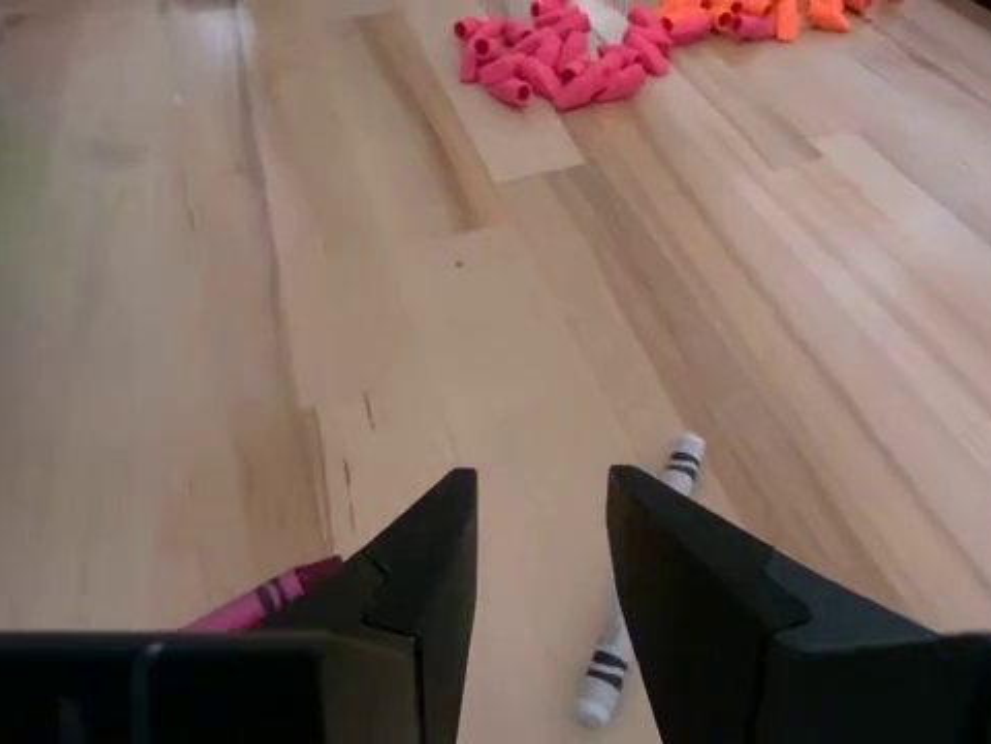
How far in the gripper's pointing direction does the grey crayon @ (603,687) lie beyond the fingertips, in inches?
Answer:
1.0 inches forward.
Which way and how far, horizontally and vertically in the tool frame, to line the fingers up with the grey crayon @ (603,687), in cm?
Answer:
It's 1.7 centimeters right and 6.7 centimeters down.
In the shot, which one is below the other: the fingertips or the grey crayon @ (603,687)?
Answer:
The grey crayon @ (603,687) appears below the fingertips in the shot.
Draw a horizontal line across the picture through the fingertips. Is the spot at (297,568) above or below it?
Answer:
The spot at (297,568) appears below the fingertips in the picture.
